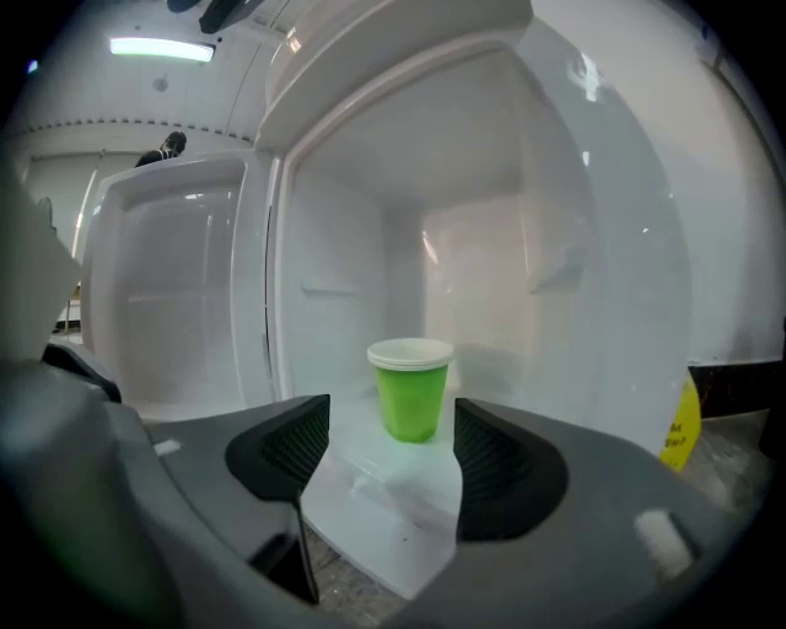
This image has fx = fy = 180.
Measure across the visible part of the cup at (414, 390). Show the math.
Actual size ≈ 5.4 cm
Edge pixels: (377, 390), (445, 390)
Size in the image = 445 − 377 = 68 px
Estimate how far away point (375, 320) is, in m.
0.271
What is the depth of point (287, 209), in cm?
17.2
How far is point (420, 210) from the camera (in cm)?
25.2
